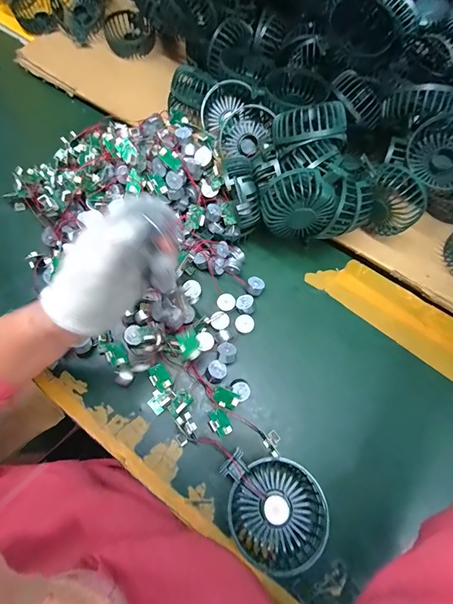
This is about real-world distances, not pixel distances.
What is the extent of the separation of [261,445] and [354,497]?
0.116 metres

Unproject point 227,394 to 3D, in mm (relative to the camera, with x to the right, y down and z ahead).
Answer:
(1, 105, 353)

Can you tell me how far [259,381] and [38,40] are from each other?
2.347 ft

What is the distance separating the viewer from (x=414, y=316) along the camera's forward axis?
1.375ft

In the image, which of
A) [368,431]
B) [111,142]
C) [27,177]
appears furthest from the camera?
[27,177]

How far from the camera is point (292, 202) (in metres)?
0.355

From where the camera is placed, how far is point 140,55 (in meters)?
0.567

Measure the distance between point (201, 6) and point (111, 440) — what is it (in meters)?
0.679

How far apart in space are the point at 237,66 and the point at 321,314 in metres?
0.413

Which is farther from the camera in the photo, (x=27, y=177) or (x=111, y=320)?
(x=27, y=177)

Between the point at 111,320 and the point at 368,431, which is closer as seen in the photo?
the point at 111,320

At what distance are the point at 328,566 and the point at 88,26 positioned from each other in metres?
0.898

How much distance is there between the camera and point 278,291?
1.391 feet

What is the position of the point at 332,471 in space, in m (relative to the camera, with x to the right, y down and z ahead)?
(0.119, 0.190, 0.349)

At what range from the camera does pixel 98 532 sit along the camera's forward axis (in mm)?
258

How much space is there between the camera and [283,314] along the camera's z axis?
414 mm

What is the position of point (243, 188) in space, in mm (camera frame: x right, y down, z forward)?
(19, -132, 365)

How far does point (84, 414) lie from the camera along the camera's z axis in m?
0.360

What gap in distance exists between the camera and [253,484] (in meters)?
0.317

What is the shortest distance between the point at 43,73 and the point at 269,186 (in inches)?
20.27

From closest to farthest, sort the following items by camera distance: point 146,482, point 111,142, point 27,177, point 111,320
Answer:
point 111,320 → point 146,482 → point 111,142 → point 27,177

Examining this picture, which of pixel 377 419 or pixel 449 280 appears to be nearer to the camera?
pixel 377 419

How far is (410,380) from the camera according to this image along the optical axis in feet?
1.288
